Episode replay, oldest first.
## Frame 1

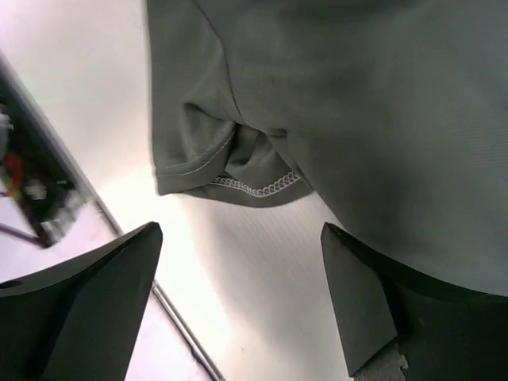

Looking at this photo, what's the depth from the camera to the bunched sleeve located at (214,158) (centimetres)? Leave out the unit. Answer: 18.2
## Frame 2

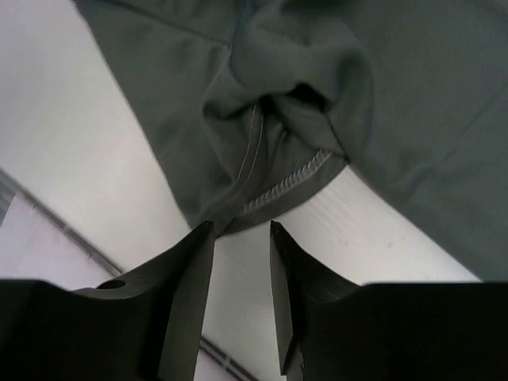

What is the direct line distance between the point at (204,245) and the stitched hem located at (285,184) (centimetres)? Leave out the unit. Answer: 6.8
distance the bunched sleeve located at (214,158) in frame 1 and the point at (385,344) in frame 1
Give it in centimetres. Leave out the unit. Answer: 13.2
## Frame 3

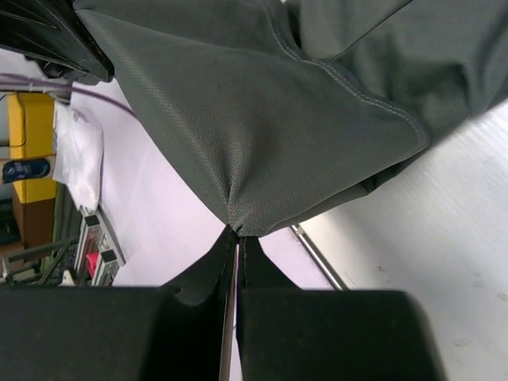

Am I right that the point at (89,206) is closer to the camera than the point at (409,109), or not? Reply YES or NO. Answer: NO
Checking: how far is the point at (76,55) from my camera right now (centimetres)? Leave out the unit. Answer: 18.6
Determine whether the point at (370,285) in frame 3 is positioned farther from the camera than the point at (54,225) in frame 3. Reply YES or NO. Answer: NO
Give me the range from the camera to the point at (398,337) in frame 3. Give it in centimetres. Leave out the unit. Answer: 3.1
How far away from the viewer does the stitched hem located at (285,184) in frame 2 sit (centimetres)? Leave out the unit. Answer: 17.1
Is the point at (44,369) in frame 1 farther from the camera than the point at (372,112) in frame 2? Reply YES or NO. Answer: NO
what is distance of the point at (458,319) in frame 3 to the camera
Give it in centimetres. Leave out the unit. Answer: 23.9
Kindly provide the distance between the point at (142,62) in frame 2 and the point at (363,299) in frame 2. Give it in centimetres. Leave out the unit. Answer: 18.0
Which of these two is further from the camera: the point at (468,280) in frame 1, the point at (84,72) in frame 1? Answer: point at (84,72) in frame 1
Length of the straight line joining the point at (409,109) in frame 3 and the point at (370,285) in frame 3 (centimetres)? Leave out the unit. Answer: 16.1
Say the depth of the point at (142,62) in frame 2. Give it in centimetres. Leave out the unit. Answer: 17.3
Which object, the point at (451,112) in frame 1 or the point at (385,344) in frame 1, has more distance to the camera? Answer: point at (451,112) in frame 1
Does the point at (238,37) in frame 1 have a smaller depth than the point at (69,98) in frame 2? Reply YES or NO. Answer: YES
